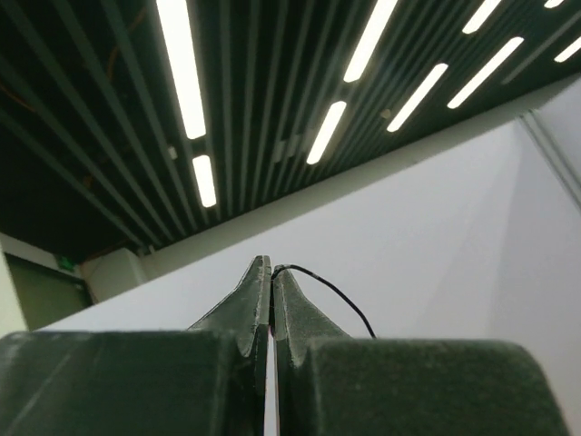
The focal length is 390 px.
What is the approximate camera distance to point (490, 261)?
83.7 cm

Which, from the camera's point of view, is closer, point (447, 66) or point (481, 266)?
point (481, 266)

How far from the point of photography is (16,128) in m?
1.789

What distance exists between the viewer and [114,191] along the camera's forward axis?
107.26 inches

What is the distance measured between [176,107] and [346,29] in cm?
111.1

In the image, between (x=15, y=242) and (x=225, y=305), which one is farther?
(x=15, y=242)

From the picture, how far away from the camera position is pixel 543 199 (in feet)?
2.919

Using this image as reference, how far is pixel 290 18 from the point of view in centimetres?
208.1

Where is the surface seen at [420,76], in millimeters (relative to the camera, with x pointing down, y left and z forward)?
(-1178, -1084, 3313)

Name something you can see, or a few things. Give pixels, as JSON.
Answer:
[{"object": "thin black curly cable", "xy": [337, 290]}]

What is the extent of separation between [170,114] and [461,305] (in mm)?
1993

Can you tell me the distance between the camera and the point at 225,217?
4.216m

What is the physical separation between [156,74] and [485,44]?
8.953 ft

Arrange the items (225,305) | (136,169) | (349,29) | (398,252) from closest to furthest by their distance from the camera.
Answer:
1. (225,305)
2. (398,252)
3. (349,29)
4. (136,169)

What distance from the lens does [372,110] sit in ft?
11.454

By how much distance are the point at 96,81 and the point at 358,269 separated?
156.6 centimetres

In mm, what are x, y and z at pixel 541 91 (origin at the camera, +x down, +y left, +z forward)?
(-1519, -3008, 4791)

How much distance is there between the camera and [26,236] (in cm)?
274.2
